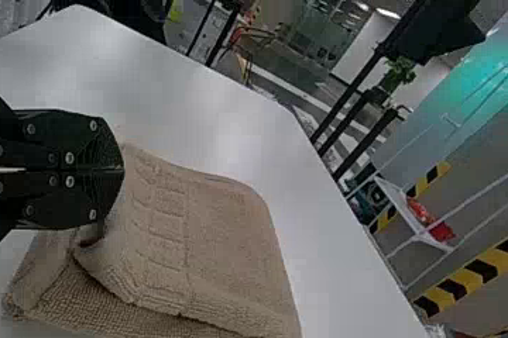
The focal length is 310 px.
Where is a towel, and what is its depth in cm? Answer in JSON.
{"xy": [178, 276], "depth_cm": 22.1}
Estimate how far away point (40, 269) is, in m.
0.19
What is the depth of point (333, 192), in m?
0.57
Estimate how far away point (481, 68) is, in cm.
206.6
